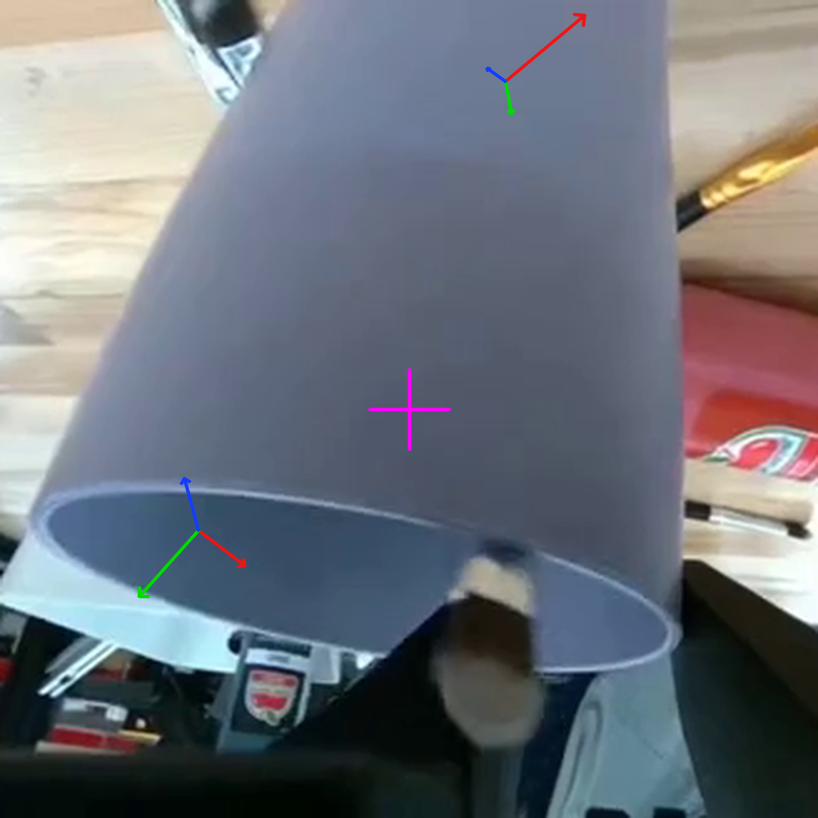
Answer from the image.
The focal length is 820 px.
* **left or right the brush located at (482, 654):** left
